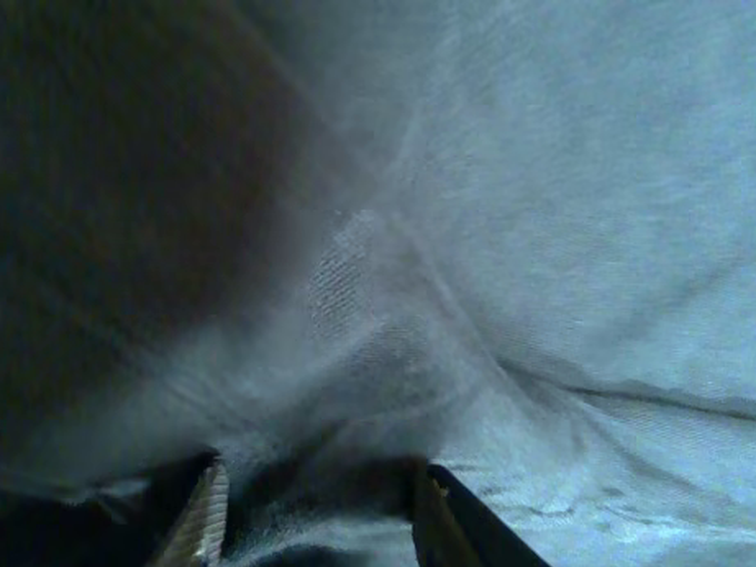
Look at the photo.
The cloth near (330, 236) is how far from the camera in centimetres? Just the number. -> 9.0
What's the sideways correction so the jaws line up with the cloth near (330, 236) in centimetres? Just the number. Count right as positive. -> 0.2
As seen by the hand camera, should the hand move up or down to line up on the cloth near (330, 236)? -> up
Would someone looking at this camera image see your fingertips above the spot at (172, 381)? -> no
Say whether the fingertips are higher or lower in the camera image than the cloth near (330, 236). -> lower
